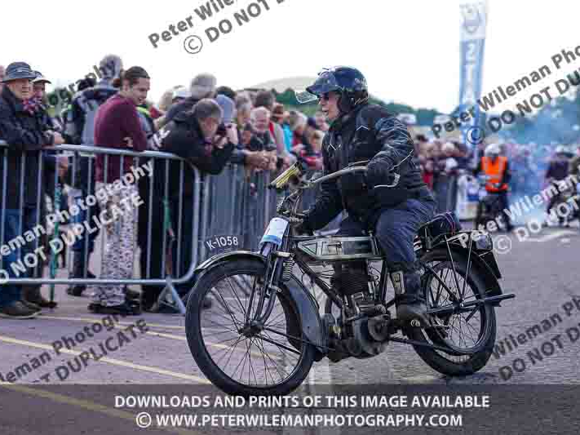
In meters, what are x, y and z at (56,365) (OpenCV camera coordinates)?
(-1.39, 0.88, 6.16)

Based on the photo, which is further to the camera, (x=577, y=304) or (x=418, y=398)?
(x=577, y=304)

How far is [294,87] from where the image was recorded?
6172 millimetres

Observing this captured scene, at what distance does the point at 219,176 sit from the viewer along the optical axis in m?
9.22

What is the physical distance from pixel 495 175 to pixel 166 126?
45.1 ft

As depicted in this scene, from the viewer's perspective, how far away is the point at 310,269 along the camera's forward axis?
561 centimetres

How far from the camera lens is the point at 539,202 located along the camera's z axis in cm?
3033

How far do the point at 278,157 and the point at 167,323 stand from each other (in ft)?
12.3

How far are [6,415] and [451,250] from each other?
2.78 m

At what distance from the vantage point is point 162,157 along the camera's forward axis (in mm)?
8701

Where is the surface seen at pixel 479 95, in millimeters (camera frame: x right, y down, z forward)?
(4598, -2953, 24914)

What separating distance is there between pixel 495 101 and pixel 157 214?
353 inches

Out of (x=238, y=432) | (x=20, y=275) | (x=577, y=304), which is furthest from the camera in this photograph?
(x=577, y=304)

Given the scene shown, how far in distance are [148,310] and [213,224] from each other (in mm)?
957

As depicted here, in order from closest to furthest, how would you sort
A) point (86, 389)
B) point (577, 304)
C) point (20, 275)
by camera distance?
1. point (86, 389)
2. point (20, 275)
3. point (577, 304)

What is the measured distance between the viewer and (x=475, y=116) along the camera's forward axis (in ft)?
81.3

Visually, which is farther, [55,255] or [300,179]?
[55,255]

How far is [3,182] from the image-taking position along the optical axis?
7.98m

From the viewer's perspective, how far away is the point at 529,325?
326 inches

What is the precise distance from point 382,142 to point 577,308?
4.31 metres

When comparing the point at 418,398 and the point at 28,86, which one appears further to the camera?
the point at 28,86

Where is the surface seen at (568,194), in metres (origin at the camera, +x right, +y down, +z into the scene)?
(6.72, -0.55, 24.76)

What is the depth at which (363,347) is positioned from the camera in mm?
5617
